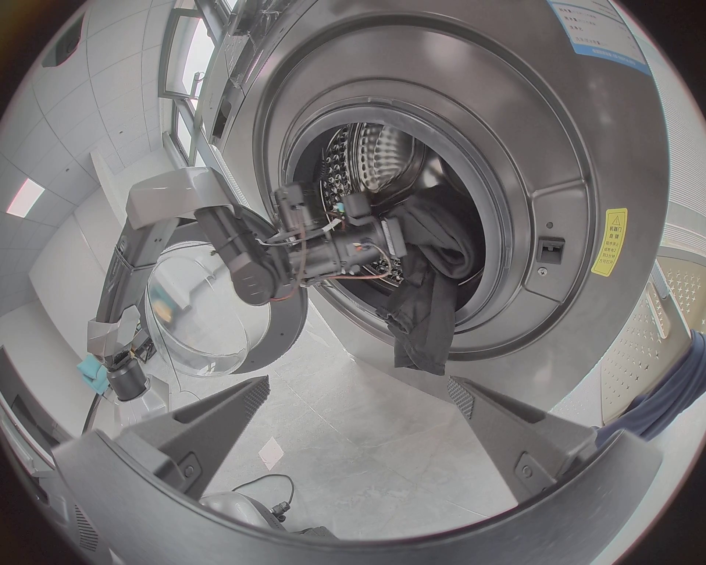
The point at (445, 252) and the point at (510, 159): distance? In millimetres, please. A rough figure will do.

roughly 129 millimeters

The point at (421, 262) and the point at (239, 287): distance? In millimetres, please. A rough figure will do.

roughly 239 millimeters

The point at (246, 294) and the point at (490, 189): distance? In millimetres, please. A rough figure will do.

roughly 263 millimeters

From this vantage point, how far off is the point at (510, 159)? In millimetres, please. A rough figure will do.

roughly 92 millimeters

Relative to the camera, is the point at (490, 189) nearer than the point at (239, 287)?

yes

From the camera's point of view, which is nearer: the point at (421, 262) or the point at (277, 404)?

the point at (421, 262)

Estimate the camera's range to the point at (445, 252). In millimetres, please. A rough figure will do.

roughly 211 millimeters

Estimate depth: the point at (246, 294). In millimetres, please. A rough figure will do.

roughly 211 millimeters

